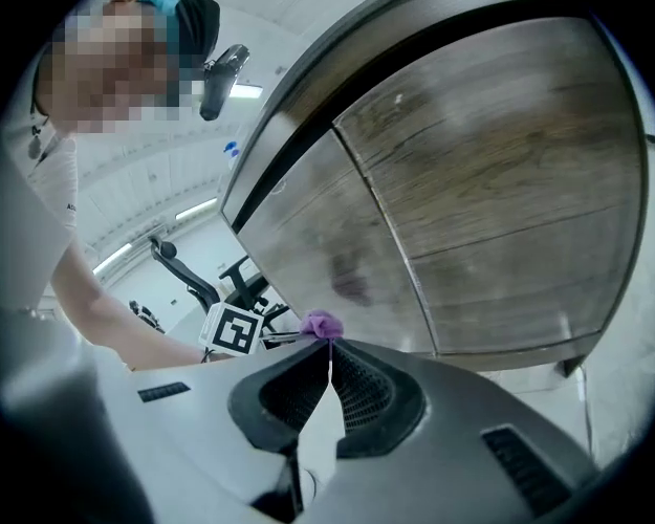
please estimate depth for the cloth located at [322, 327]
(1) 585 millimeters
(2) 277 millimeters

2

Which sits further from the lens, the spot at pixel [308, 186] or the spot at pixel [307, 149]?
(1) the spot at pixel [308, 186]
(2) the spot at pixel [307, 149]

1

From where the camera stands, is the spot at pixel [346, 171] or the spot at pixel [214, 271] closer?
(1) the spot at pixel [214, 271]
(2) the spot at pixel [346, 171]

2

I'm wondering how far the cloth located at [322, 327] is from the spot at pixel [454, 241].
(1) 395 millimeters
(2) 246 millimeters
(3) 635 millimeters

2

